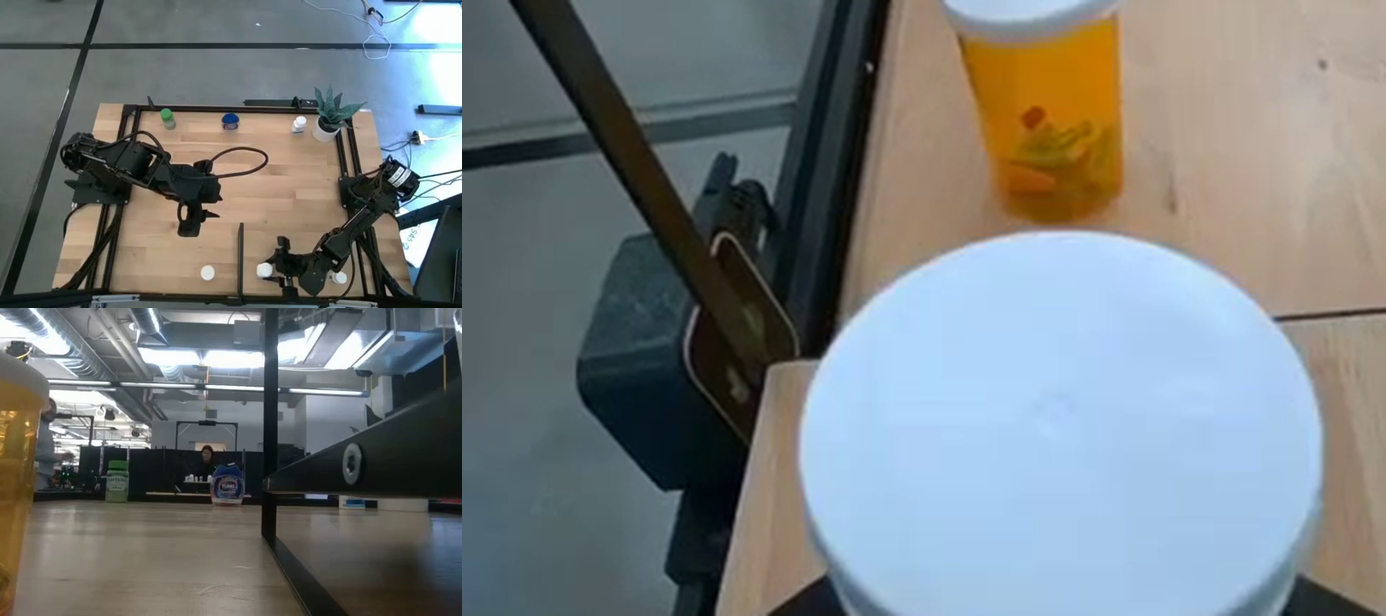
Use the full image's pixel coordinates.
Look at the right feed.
**Question:** wrist view, how much up or down to line the jaws with the white-capped white bottle near x=1056, y=551 (cm)? Just the number. Use signs: + is up.
**Answer:** 2.5

